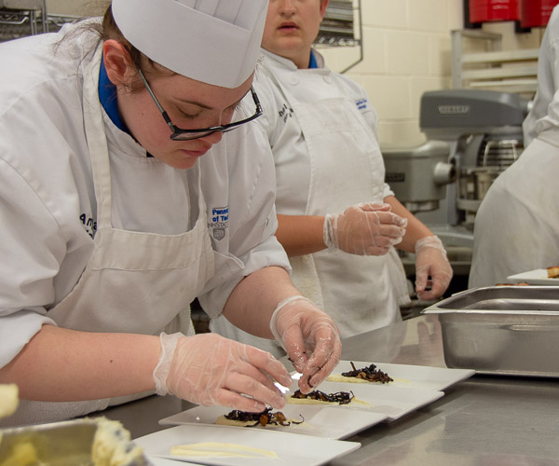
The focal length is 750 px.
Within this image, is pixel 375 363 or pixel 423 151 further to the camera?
pixel 423 151

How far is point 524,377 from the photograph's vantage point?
140 cm

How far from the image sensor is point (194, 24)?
3.78 ft

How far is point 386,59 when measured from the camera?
3926 mm

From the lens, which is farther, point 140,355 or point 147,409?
point 147,409

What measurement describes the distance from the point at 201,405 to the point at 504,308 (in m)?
0.68

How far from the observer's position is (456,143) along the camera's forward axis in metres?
3.47

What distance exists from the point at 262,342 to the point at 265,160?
2.23ft

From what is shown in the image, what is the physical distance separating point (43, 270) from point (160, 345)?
0.67 feet

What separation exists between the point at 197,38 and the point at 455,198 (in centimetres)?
252

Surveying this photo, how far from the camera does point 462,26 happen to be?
440 centimetres

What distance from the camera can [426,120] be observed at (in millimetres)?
3533

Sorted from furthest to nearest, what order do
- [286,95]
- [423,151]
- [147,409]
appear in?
[423,151] → [286,95] → [147,409]

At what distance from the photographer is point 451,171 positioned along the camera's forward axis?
125 inches

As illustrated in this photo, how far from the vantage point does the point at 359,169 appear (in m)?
2.26

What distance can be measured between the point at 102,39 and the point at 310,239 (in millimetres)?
921

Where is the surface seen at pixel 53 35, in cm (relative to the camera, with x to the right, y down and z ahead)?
(-38, -33, 127)

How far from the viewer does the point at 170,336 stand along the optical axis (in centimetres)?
115

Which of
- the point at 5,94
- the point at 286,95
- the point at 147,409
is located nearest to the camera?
the point at 5,94

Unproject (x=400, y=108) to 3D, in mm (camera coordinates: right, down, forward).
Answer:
(648, -668, 4023)

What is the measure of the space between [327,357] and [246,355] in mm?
188

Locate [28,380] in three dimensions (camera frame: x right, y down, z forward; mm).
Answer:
(-360, 212, 1074)

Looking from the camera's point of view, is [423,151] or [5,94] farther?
[423,151]
